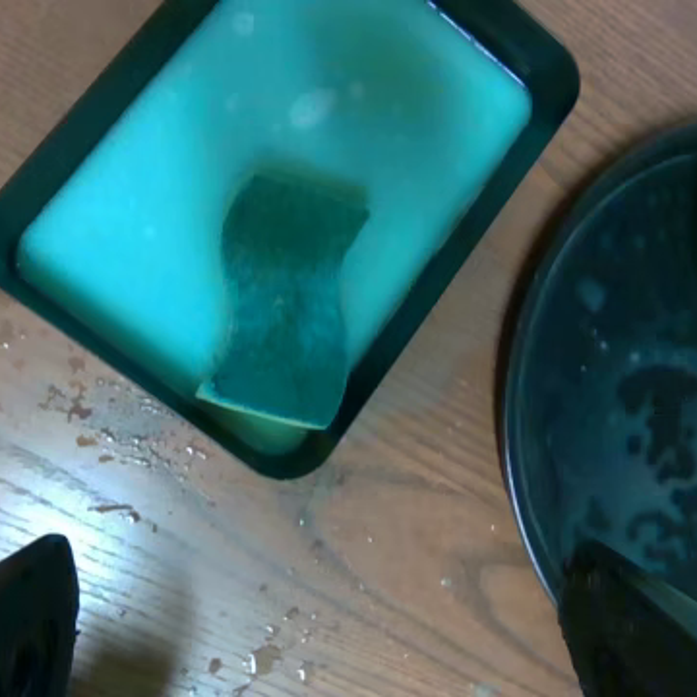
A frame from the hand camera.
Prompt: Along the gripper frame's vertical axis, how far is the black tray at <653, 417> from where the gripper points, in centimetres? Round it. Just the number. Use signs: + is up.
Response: -13

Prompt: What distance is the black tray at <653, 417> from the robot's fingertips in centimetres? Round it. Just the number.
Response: 34

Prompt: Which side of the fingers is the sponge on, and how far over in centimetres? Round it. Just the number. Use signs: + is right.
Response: -1

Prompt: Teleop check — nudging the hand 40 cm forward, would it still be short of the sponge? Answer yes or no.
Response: No.

